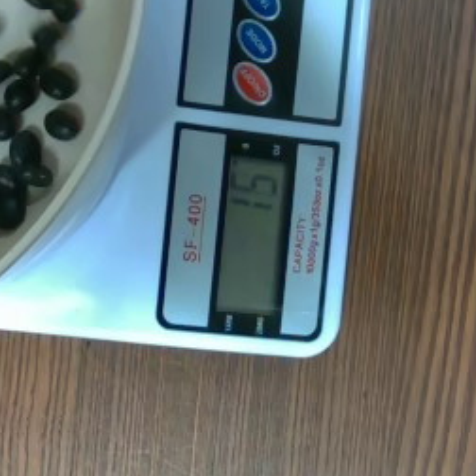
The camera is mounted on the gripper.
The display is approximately 1.9 cm in width.
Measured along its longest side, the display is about 5.1 cm.
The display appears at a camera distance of 20.4 cm.
